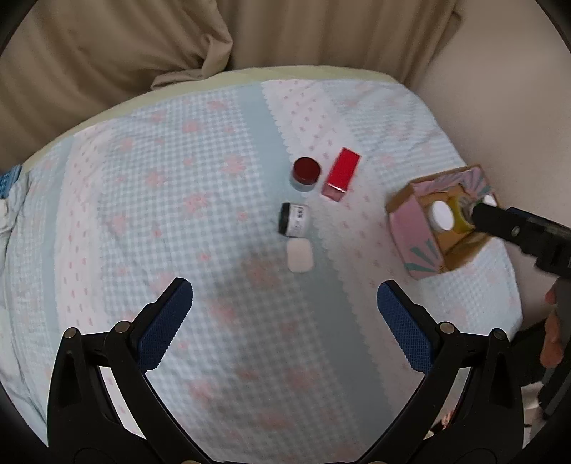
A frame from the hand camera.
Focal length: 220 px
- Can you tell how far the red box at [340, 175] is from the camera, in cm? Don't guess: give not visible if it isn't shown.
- 39.3 centimetres
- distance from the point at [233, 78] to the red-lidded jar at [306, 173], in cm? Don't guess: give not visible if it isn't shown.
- 39.2 centimetres
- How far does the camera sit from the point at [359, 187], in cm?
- 42.1 centimetres
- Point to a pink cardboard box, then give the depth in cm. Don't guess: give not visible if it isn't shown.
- [407, 232], 35.9 centimetres
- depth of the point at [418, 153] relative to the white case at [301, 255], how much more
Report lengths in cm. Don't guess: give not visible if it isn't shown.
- 13.6 centimetres
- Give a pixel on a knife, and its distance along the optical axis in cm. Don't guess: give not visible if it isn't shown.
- not visible
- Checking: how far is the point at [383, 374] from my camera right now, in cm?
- 28.4 centimetres
